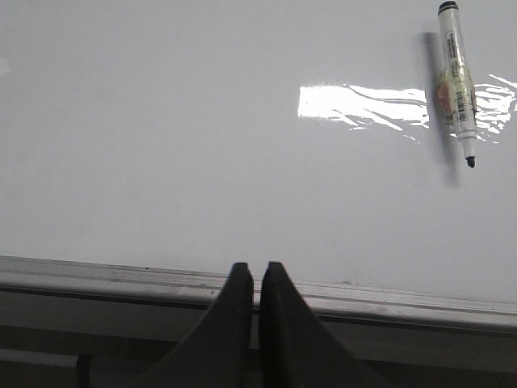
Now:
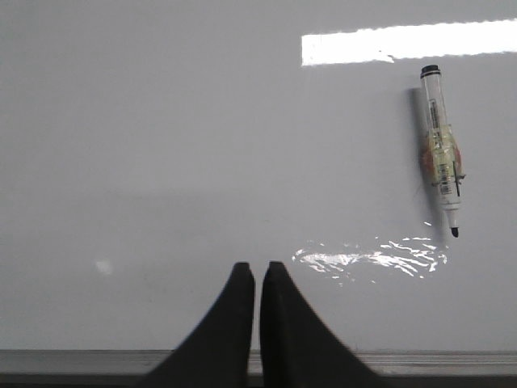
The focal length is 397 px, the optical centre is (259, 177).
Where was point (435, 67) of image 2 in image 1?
[453, 3]
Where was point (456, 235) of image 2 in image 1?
[471, 165]
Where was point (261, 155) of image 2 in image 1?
[269, 79]
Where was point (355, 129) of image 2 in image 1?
[369, 64]
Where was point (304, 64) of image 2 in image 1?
out of view
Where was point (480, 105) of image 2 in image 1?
[494, 53]
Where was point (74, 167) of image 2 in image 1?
[69, 71]
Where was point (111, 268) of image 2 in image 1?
[92, 175]
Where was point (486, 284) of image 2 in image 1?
[503, 226]
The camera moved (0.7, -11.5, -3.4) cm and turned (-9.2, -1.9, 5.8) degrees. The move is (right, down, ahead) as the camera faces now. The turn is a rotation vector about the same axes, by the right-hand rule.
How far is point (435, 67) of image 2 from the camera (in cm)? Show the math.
In image 1: (453, 3)
Lens distortion: small
Corrected for the turn = (453, 3) rotated by (9.2, 1.9, -5.8) degrees = (465, -106)
Disparity in y = -106 - 67 = -173 px
Pixels from centre = -106 - 177 = -283 px
Depth = (focal length * move down - pixels from centre * move ahead) / disparity = (397 * (-11.5) - (-283) * (-3.4)) / (-173) = (-4565.5 - 962.2) / (-173) = -5527.7 / (-173) = 32.0 cm
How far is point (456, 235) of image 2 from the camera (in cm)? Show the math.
In image 1: (471, 165)
Lens distortion: small
Corrected for the turn = (471, 165) rotated by (9.2, 1.9, -5.8) degrees = (488, 76)
Disparity in y = 76 - 235 = -159 px
Pixels from centre = 76 - 177 = -101 px
Depth = (focal length * move down - pixels from centre * move ahead) / disparity = (397 * (-11.5) - (-101) * (-3.4)) / (-159) = (-4565.5 - 343.4) / (-159) = -4908.9 / (-159) = 30.9 cm
